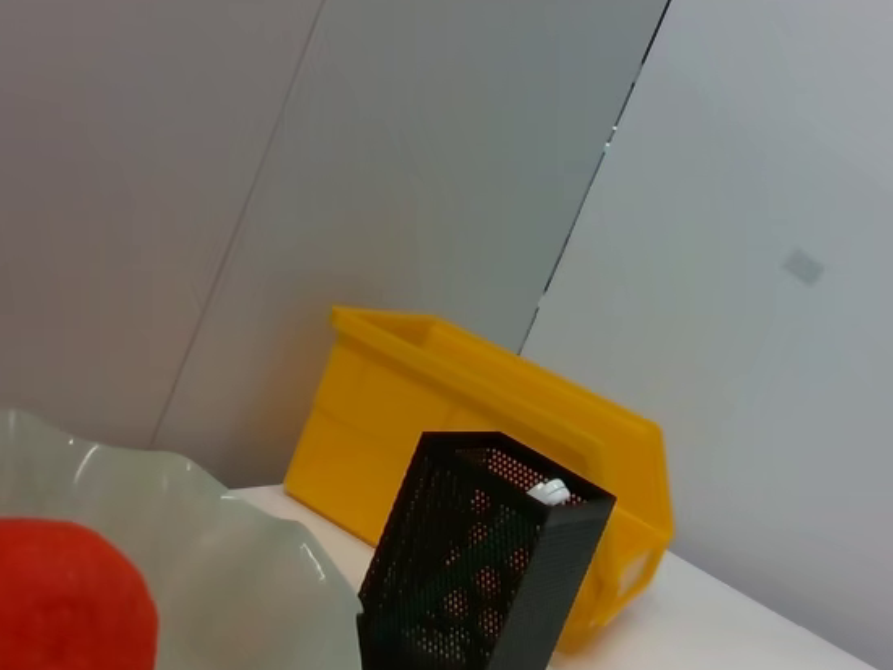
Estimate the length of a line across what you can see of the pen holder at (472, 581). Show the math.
Actual size ≈ 9.5 cm
Opposite edges: (382, 534), (570, 610)
Apparent size = √((570 - 382)² + (610 - 534)²) = 203 px
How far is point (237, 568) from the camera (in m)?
0.41
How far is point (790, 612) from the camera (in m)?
0.82
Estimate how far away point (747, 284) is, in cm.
84.3
